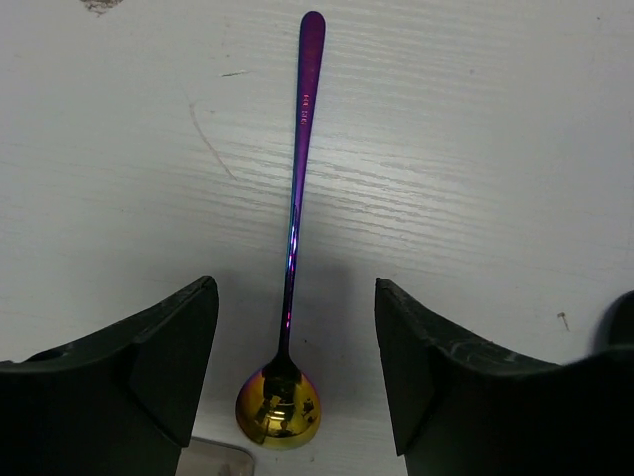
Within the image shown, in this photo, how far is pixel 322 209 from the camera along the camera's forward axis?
0.186 m

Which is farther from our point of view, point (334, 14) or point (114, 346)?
point (334, 14)

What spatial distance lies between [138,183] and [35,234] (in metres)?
0.056

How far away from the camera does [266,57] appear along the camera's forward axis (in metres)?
0.181

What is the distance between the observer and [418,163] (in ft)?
0.609

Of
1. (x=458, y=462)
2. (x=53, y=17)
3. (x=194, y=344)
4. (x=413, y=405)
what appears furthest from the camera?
(x=53, y=17)

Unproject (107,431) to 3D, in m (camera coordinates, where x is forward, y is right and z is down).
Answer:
(0.070, -0.039, 0.036)

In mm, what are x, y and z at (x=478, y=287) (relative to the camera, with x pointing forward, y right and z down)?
(190, 78, 24)

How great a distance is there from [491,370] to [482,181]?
0.142 metres

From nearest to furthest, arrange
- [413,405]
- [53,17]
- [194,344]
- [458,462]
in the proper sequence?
[458,462]
[413,405]
[194,344]
[53,17]

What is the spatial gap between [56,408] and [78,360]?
0.015 m

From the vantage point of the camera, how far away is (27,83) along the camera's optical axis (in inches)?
7.06

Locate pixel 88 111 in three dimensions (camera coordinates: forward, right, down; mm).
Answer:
(181, -107, -59)

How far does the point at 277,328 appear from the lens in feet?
0.620

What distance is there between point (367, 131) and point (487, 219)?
71 mm

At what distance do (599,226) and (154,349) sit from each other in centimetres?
20.2

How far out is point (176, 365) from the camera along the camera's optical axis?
104mm

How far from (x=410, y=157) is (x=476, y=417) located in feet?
0.472

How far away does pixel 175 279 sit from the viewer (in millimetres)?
187

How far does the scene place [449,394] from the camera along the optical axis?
2.69 inches

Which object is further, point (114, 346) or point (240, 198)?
point (240, 198)

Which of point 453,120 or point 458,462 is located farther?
point 453,120

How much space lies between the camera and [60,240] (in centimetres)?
18.4
